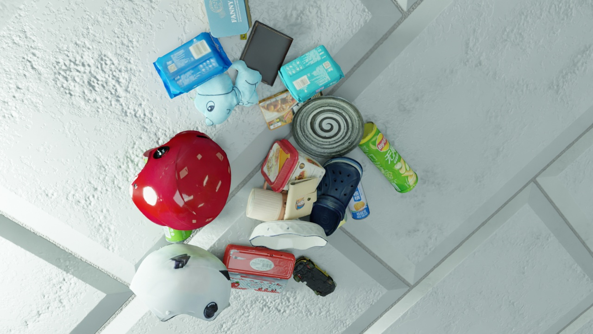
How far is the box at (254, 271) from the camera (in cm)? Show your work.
Edge pixels: (222, 261), (293, 270)
Actual size ≈ 20.1 cm
Size in the image = √((293 - 222)² + (270 - 261)²) = 72 px
Focal length ≈ 430 px
Distance from the camera = focal length × actual size / size in the image = 430 × 20.1 / 72 = 120.0 cm
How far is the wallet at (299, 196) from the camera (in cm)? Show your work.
Edge pixels: (304, 179), (298, 218)
Actual size ≈ 9.7 cm
Size in the image = √((304 - 298)² + (218 - 179)²) = 39 px
Distance from the camera = focal length × actual size / size in the image = 430 × 9.7 / 39 = 106.9 cm
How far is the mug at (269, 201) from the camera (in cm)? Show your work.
Edge pixels: (247, 201), (286, 201)
Actual size ≈ 10.2 cm
Size in the image = 286 - 247 = 39 px
Distance from the camera = focal length × actual size / size in the image = 430 × 10.2 / 39 = 112.5 cm
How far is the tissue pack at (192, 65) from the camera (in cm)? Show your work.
Edge pixels: (162, 81), (222, 47)
Actual size ≈ 15.0 cm
Size in the image = √((222 - 162)² + (81 - 47)²) = 69 px
Distance from the camera = focal length × actual size / size in the image = 430 × 15.0 / 69 = 93.5 cm
